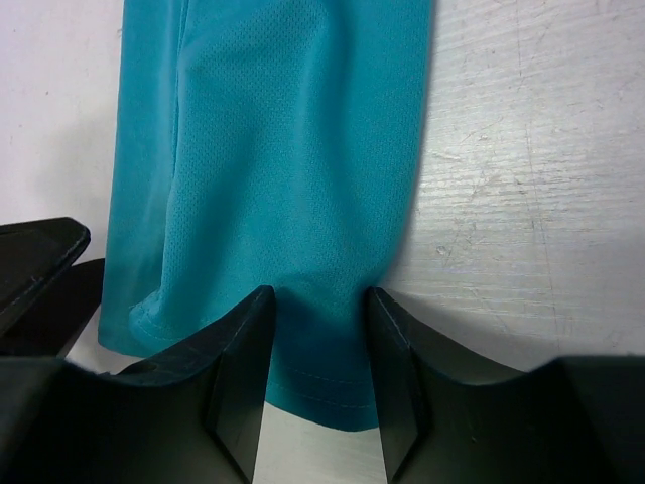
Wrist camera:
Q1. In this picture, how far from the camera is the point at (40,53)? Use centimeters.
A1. 31.1 centimetres

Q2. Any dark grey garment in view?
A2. No

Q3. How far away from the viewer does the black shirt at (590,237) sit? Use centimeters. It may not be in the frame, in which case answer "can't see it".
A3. can't see it

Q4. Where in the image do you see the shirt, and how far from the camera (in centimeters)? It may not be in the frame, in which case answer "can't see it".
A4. (292,141), 15.0 centimetres

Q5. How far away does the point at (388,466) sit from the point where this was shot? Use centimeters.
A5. 9.1 centimetres

